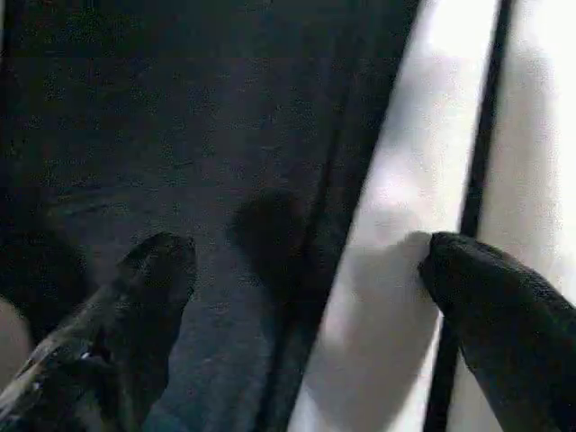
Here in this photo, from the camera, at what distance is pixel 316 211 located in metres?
0.160

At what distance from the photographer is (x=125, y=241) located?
0.519 ft

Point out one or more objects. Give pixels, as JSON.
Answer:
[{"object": "leg", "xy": [395, 224]}]

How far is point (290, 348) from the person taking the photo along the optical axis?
0.145 meters

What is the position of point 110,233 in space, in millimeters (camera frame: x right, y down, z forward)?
(-79, 7, 159)

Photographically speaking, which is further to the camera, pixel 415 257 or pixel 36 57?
pixel 36 57

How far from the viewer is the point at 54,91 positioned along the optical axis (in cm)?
17.7

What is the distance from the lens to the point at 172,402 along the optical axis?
14.2 centimetres

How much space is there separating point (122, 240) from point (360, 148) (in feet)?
0.382

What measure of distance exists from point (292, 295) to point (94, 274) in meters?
0.087

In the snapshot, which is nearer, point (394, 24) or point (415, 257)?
point (415, 257)

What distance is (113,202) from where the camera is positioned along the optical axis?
16.3 cm

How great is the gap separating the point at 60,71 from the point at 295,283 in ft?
0.524

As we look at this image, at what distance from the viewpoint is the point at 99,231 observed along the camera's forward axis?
0.159 meters

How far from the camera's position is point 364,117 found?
0.567ft

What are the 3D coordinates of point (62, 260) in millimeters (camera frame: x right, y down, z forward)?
(-99, 19, 156)

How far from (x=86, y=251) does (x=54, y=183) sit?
0.038m
